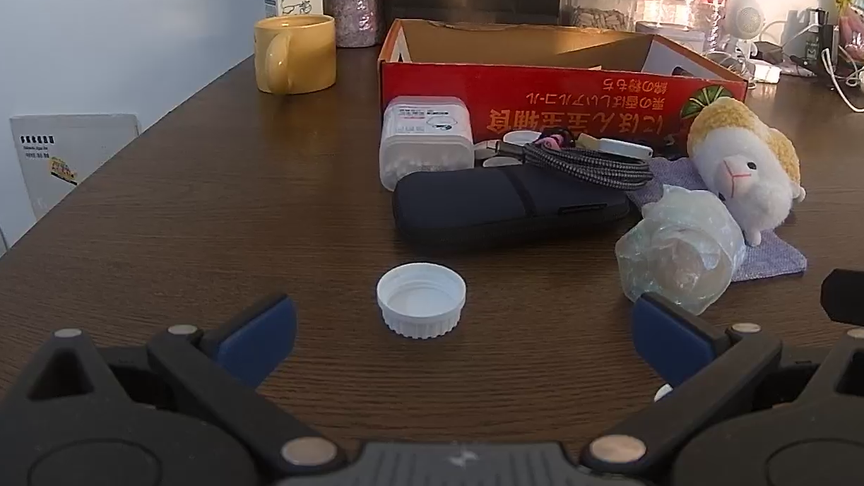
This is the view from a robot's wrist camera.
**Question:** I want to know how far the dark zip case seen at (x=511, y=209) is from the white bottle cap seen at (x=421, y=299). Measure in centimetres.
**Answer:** 8.2 cm

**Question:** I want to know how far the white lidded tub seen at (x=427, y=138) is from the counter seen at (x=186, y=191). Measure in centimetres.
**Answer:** 18.0 cm

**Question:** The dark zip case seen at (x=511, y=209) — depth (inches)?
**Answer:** 11.5 in

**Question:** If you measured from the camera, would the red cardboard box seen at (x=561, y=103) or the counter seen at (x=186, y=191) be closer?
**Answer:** the counter

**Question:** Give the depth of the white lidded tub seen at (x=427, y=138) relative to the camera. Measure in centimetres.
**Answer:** 34.4 cm

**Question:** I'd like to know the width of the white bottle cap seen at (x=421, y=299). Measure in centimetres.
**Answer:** 4.0 cm

